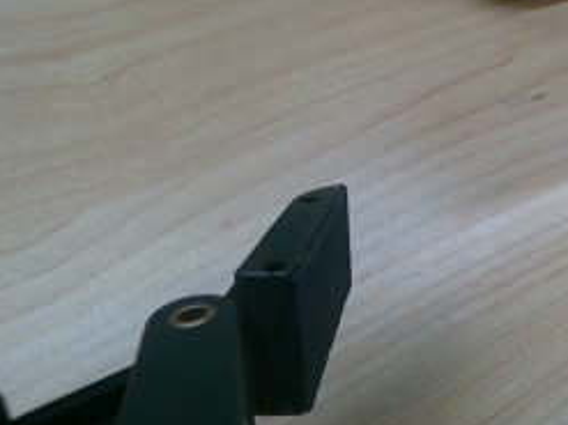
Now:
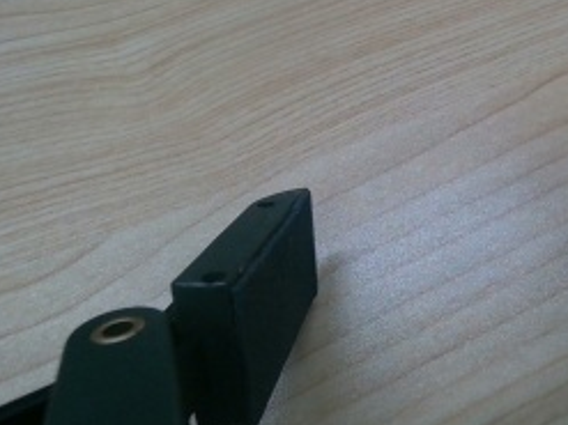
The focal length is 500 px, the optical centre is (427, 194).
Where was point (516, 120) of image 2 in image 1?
[401, 125]
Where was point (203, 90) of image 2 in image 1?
[151, 98]
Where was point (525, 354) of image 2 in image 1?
[403, 288]
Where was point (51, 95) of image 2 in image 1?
[13, 99]
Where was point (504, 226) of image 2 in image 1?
[390, 201]
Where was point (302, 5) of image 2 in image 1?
[232, 30]
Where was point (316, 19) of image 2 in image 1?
[244, 42]
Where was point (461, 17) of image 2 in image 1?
[361, 45]
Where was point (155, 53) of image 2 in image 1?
[106, 66]
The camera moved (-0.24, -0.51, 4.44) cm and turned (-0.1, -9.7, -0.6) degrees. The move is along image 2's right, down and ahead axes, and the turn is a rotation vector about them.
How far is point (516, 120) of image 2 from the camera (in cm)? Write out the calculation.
Same point in image 1: (401, 125)
Lens distortion: small
Without the rotation = (401, 125) rotated by (0.1, 9.7, 0.6) degrees = (487, 124)
Shift in x = 487 − 516 = -29 px
Pixels from centre = 487 − 427 = 60 px
Depth = (focal length × move right − pixels from centre × move ahead) / shift = (500 × (-0.24) − 60 × 4.44) / (-29) = (-120 − 266.4) / (-29) = -386.4 / (-29) = 13.3 cm
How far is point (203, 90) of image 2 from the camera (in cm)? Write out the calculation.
Same point in image 1: (151, 98)
Lens distortion: small
Without the rotation = (151, 98) rotated by (0.1, 9.7, 0.6) degrees = (254, 102)
Shift in x = 254 − 203 = 51 px
Pixels from centre = 254 − 427 = -173 px
Depth = (focal length × move right − pixels from centre × move ahead) / shift = (500 × (-0.24) − (-173) × 4.44) / 51 = (-120 − (-768.12)) / 51 = 648.12 / 51 = 12.7 cm
